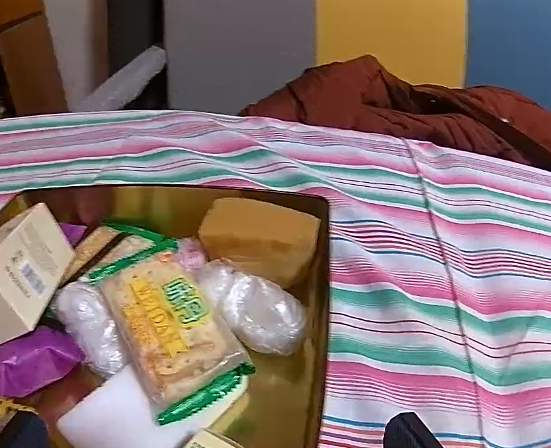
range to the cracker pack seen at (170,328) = 0.20 meters.
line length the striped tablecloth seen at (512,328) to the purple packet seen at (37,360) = 0.32 meters.
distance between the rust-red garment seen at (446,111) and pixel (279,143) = 0.32 meters.
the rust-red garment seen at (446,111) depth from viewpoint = 0.59 meters.
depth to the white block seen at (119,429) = 0.16 meters.
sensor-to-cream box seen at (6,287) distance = 0.19 meters.
